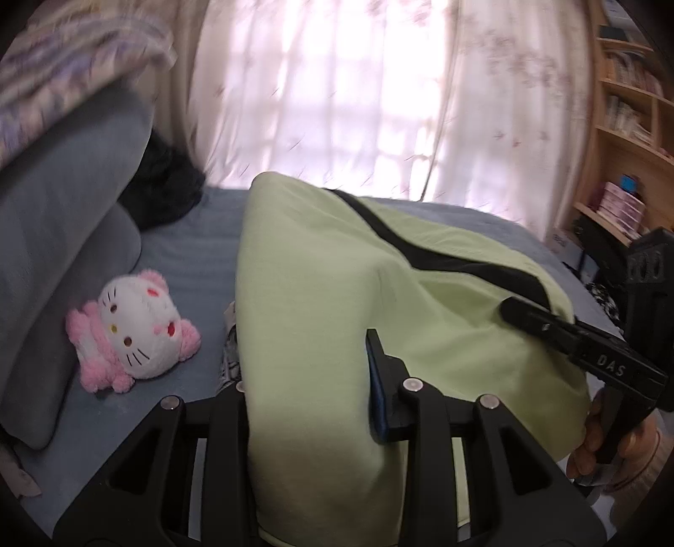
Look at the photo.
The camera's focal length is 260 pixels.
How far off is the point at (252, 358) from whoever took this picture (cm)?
Roughly 8.3 centimeters.
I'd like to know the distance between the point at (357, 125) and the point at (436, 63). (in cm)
53.3 centimeters
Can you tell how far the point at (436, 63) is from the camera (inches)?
34.0 inches.
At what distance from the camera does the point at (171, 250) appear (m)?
It's about 0.660 meters away.
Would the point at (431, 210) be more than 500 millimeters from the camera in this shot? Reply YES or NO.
YES.
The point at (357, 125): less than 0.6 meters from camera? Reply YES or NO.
NO.
